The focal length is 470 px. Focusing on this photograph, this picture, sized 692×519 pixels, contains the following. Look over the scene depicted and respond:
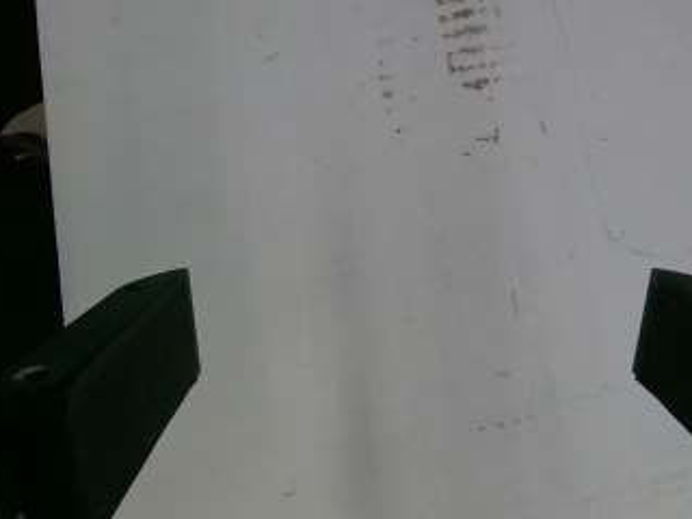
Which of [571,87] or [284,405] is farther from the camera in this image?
[571,87]

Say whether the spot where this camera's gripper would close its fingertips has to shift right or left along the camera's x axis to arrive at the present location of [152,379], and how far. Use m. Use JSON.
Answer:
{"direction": "left", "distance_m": 0.048}

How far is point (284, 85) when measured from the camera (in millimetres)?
267

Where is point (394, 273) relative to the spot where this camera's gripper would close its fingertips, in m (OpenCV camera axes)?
(0.012, 0.001, 0.148)

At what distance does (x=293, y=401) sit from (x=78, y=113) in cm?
19.1

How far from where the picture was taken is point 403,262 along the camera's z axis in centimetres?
26.0

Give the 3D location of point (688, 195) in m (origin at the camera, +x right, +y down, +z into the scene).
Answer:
(0.211, -0.039, 0.275)

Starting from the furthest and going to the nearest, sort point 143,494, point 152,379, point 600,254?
point 600,254
point 143,494
point 152,379

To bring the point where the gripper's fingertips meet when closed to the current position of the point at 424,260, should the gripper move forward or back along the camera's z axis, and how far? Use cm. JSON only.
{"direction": "forward", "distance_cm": 14.9}

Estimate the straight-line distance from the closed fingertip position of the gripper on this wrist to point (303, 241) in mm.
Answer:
152

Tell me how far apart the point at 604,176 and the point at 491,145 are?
0.235 feet

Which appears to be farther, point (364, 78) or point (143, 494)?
point (364, 78)

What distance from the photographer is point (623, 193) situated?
0.894 ft

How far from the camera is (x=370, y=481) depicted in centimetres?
24.7

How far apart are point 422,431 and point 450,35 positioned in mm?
229

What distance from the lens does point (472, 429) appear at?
253 mm

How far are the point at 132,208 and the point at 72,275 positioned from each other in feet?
0.15

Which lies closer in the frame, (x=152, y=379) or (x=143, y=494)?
(x=152, y=379)

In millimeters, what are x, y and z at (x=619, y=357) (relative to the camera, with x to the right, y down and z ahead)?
(158, 57, 262)

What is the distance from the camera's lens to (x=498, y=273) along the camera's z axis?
0.862ft

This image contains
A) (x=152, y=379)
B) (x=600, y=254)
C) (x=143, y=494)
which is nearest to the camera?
(x=152, y=379)

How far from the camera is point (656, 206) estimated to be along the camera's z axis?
0.27m

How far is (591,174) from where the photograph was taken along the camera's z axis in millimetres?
273

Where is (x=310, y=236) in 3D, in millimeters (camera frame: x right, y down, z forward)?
(-19, -12, 259)

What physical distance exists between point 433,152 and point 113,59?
183 millimetres

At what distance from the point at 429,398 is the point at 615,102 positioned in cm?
21.2

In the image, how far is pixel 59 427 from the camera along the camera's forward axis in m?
0.06
